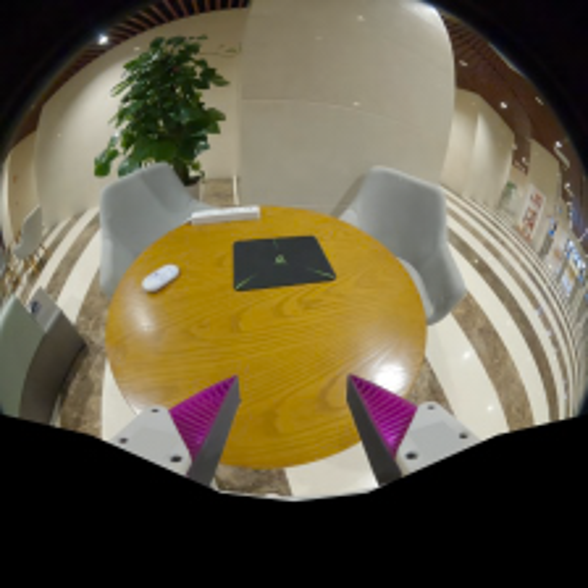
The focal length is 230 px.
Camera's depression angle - 45 degrees
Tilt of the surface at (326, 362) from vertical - 90 degrees
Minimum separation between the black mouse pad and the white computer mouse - 14.5 cm
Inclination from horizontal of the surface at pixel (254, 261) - 1 degree
